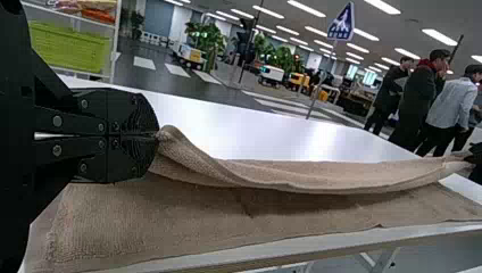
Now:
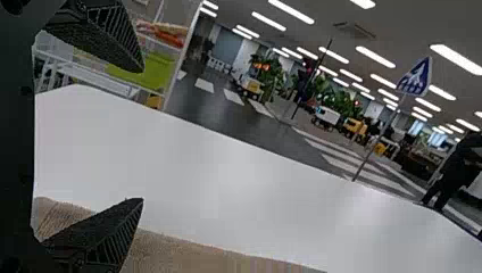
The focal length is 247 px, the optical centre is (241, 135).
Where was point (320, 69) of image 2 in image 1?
[257, 29]
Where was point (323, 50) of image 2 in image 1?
[257, 8]
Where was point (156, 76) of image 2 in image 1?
[94, 58]
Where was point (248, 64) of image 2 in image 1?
[185, 33]
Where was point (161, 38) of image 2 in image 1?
[89, 15]
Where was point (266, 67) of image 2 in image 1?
[204, 34]
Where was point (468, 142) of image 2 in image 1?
[391, 76]
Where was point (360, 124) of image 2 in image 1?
[303, 76]
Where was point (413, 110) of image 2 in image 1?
[346, 56]
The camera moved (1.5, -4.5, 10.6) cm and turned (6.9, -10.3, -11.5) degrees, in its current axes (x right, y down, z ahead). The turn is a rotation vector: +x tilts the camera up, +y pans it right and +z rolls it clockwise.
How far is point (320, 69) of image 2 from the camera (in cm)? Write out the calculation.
Same point in image 1: (257, 29)
Lens distortion: small
With the camera's turn undone = (257, 29) rotated by (-6.9, 10.3, 11.5) degrees = (319, 69)
Disparity in x = 319 - 320 = -1 px, too small to triangulate
Depth ≈ 668.2 cm
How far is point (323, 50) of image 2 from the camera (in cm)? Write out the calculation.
Same point in image 1: (257, 8)
Lens distortion: small
With the camera's turn undone = (257, 8) rotated by (-6.9, 10.3, 11.5) degrees = (322, 50)
Disparity in x = 322 - 323 = -1 px, too small to triangulate
Depth ≈ 649.2 cm
